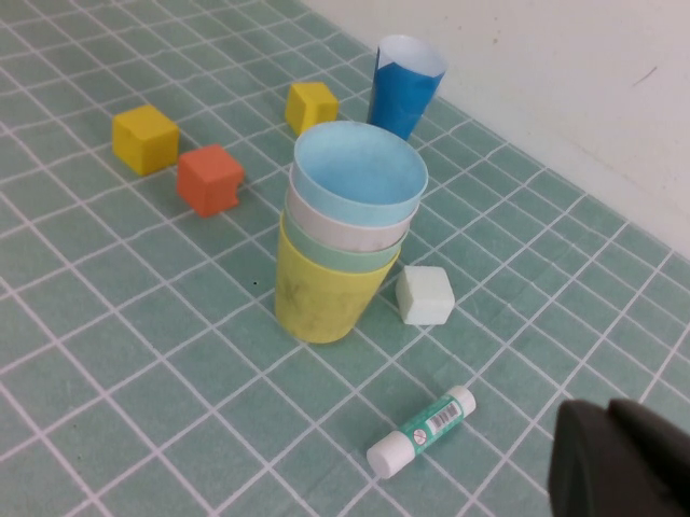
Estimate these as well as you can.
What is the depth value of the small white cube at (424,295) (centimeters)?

49.7 cm

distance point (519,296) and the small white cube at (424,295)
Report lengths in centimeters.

11.1 cm

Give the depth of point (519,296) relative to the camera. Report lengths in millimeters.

563 mm

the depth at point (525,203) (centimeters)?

65.5 cm

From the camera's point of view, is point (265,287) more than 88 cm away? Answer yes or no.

No

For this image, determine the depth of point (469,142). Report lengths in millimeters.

703 mm

